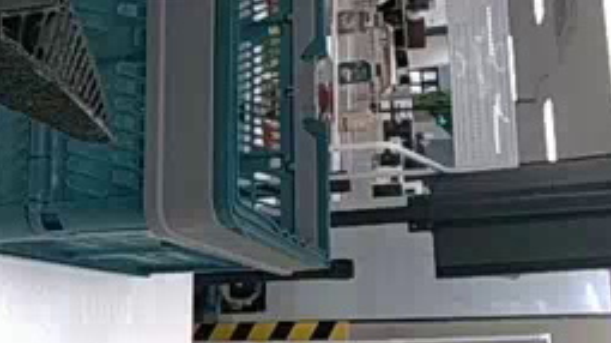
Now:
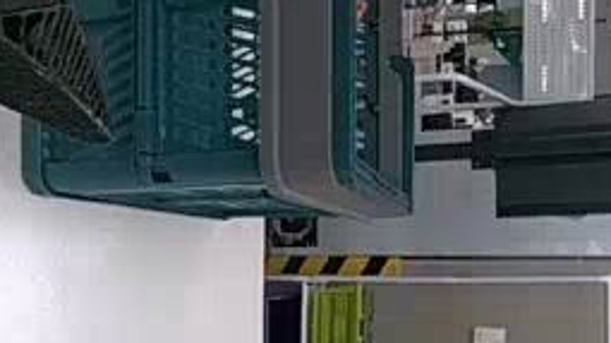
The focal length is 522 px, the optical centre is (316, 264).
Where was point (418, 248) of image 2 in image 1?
[365, 311]
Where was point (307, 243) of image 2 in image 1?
[256, 308]
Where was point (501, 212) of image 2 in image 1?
[440, 273]
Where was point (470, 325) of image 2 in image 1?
out of view
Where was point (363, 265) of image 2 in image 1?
[311, 329]
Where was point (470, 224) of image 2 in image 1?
[413, 286]
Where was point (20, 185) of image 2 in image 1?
out of view
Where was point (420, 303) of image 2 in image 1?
out of view
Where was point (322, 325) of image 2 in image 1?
out of view
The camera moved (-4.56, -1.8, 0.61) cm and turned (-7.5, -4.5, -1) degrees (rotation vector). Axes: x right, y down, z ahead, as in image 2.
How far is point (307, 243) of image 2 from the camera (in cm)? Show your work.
In image 1: (256, 308)
Lens distortion: small
Corrected for the turn = (256, 308) rotated by (7.5, 4.5, 1) degrees = (297, 239)
Parallax in x = 297 - 307 = -10 px
Pixels from centre = 297 - 316 = -19 px
Depth = (focal length × move right - pixels from centre × move ahead) / parallax = (522 × (-4.56) - (-19) × 0.61) / (-10) = (-2380.32 - (-11.59)) / (-10) = -2368.73 / (-10) = 236.9 cm
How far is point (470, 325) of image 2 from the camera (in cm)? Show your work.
In image 1: out of view, so can't triangulate
Depth by eye ≈ 216.9 cm
